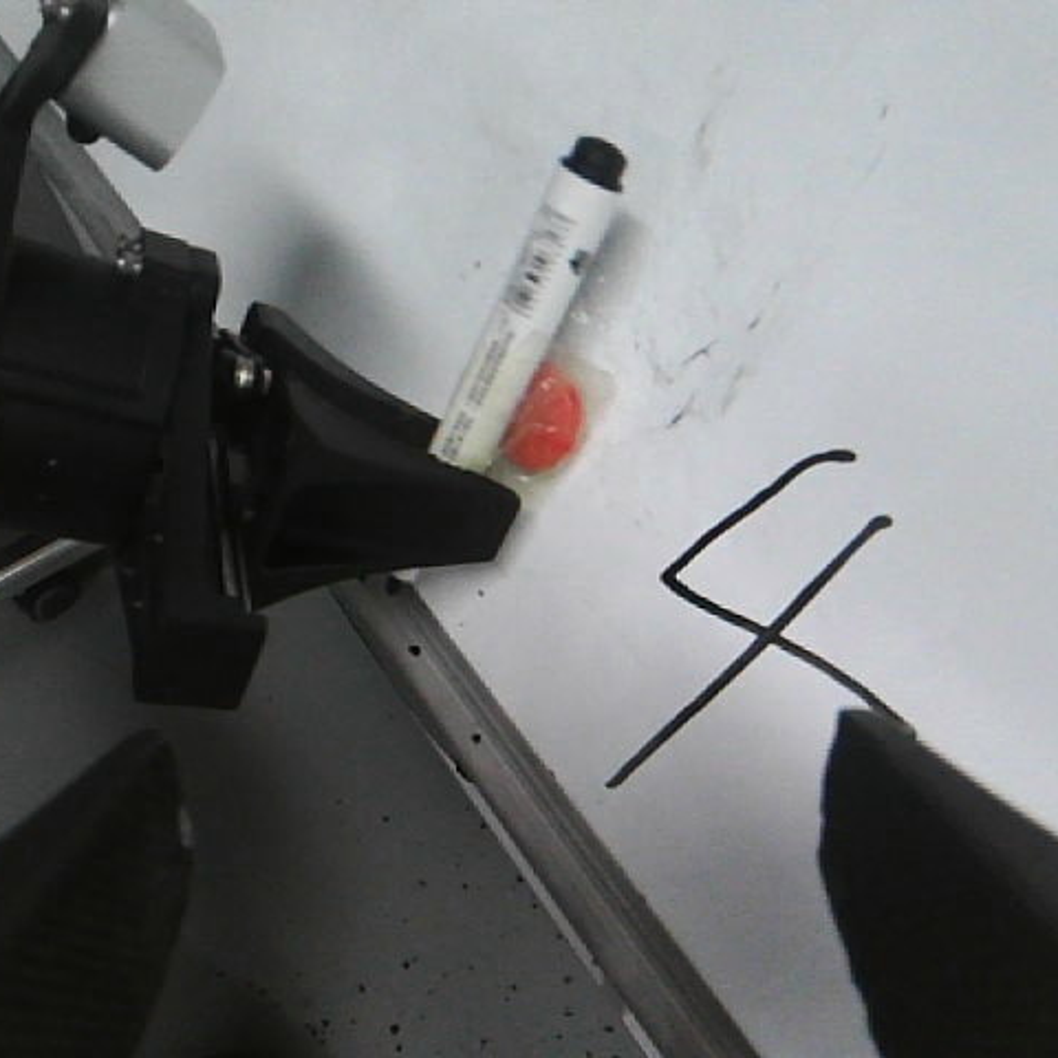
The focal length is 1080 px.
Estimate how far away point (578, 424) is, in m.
0.277
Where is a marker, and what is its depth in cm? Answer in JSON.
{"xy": [565, 236], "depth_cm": 25.7}
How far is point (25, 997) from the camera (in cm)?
8.0
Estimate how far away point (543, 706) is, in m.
0.282
